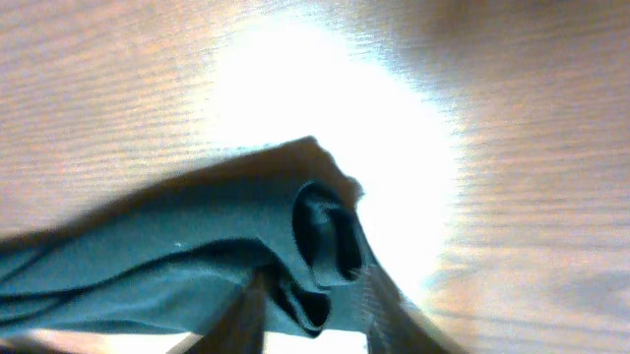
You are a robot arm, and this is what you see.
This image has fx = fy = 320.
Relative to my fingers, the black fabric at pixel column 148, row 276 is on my left.
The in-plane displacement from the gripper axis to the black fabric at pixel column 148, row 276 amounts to 0.101 m left and 0.066 m down.
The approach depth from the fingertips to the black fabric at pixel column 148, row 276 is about 0.078 m.
